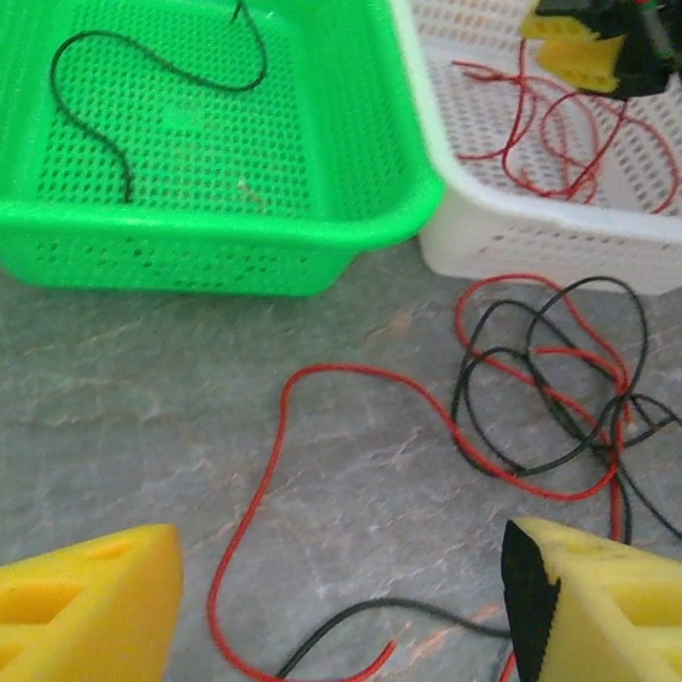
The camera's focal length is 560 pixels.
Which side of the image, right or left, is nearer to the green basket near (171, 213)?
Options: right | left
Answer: left
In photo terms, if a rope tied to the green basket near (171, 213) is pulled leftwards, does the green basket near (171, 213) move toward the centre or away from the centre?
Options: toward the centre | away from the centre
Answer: away from the centre
